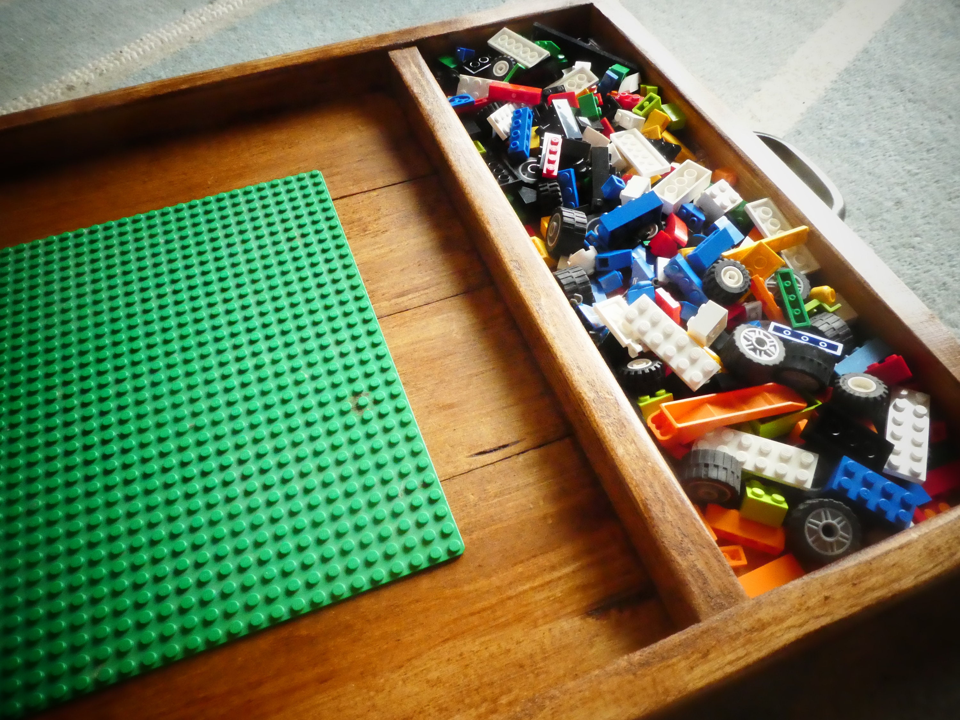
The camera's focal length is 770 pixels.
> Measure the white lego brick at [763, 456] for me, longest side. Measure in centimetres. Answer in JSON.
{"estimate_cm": 4.3}
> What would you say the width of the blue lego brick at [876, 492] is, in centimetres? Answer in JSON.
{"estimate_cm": 1.3}
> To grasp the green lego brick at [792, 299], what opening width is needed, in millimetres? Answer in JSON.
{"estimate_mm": 7}
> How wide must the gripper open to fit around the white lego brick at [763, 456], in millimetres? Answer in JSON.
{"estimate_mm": 13}
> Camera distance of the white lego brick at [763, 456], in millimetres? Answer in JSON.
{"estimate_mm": 286}
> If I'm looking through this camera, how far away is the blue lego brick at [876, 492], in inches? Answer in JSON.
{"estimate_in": 10.7}
